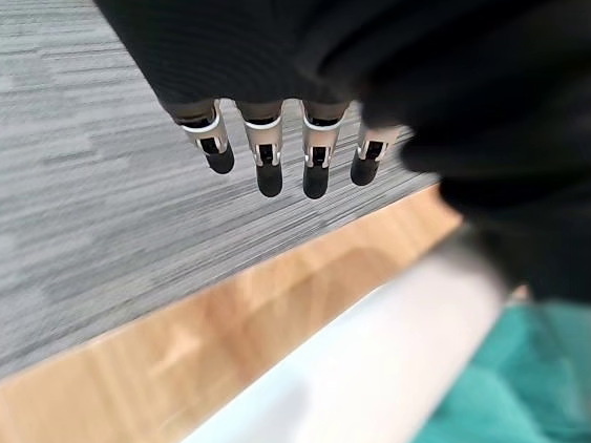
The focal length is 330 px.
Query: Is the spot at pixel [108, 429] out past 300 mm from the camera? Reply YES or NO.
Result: NO.
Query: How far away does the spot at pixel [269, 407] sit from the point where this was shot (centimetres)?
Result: About 6.9 cm.
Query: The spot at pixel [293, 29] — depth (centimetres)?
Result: About 6.6 cm.
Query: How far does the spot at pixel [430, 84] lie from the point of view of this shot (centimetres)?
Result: About 6.3 cm.
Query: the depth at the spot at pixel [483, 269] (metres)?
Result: About 0.093 m.
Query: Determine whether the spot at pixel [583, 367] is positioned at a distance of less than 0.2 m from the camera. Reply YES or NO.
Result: YES.
